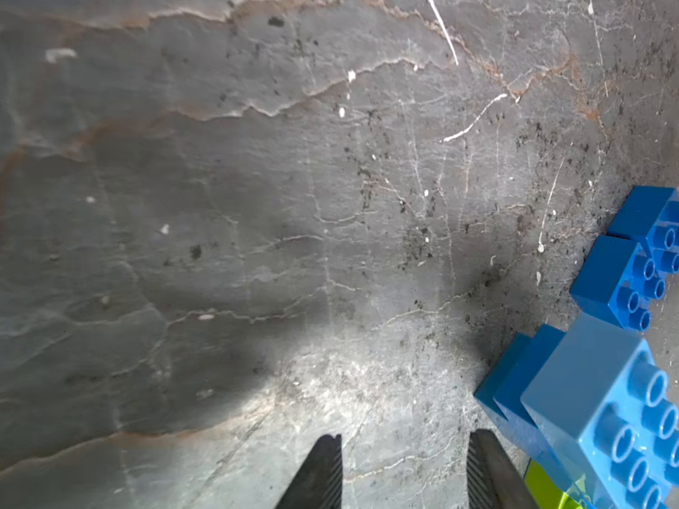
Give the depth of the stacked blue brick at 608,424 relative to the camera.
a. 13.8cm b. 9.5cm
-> b.
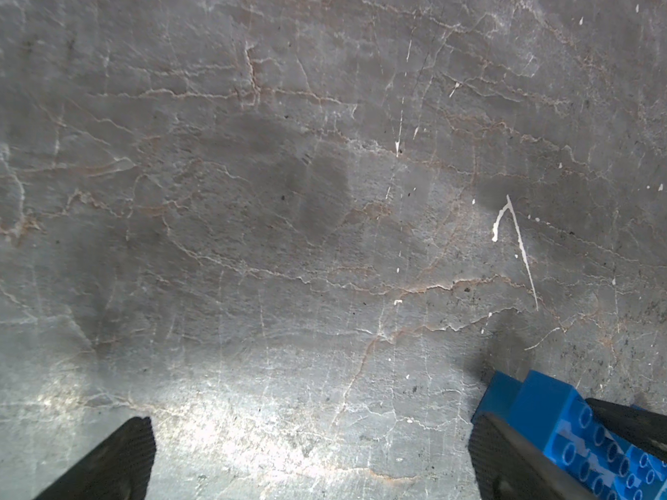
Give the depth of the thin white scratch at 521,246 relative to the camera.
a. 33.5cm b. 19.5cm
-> b.
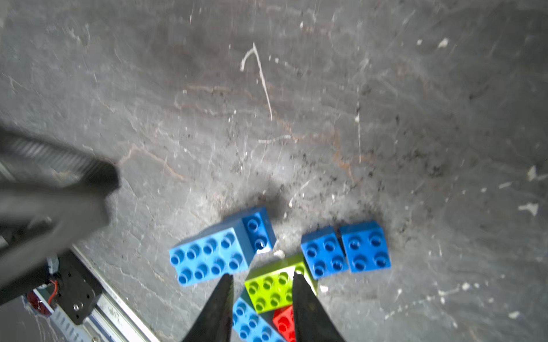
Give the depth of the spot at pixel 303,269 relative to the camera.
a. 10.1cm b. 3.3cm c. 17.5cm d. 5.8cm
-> c.
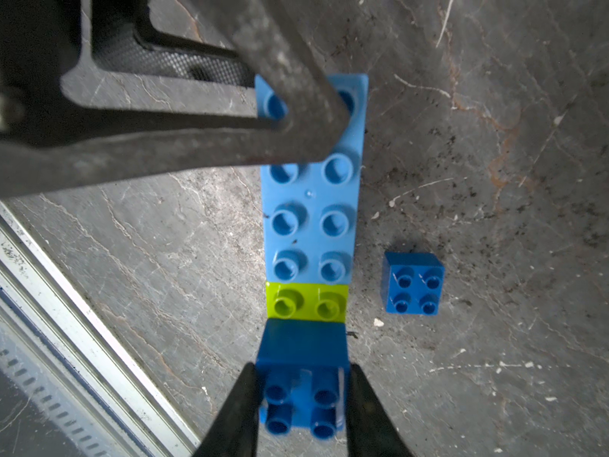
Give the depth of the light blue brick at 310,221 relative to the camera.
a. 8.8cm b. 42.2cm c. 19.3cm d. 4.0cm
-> a.
